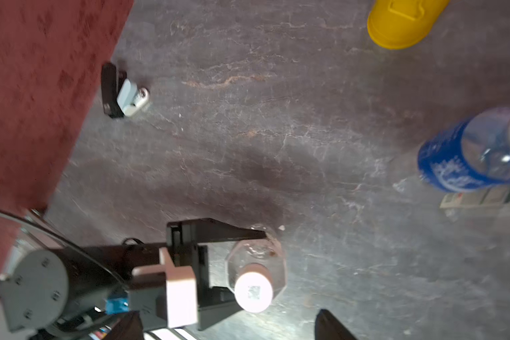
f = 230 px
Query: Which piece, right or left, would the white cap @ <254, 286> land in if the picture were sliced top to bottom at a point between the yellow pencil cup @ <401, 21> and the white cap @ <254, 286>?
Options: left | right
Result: left
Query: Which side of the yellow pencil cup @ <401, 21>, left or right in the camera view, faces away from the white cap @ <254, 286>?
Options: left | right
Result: right
